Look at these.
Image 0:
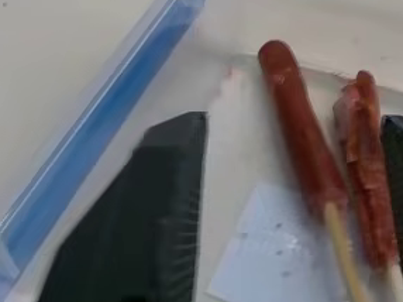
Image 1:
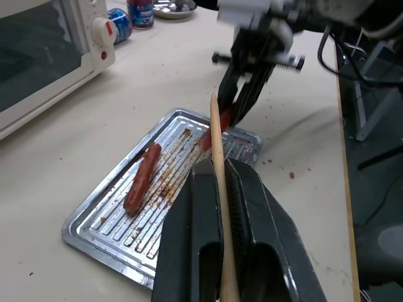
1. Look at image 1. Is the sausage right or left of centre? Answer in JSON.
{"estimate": "left"}
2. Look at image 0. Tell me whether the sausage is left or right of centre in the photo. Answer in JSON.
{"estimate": "right"}
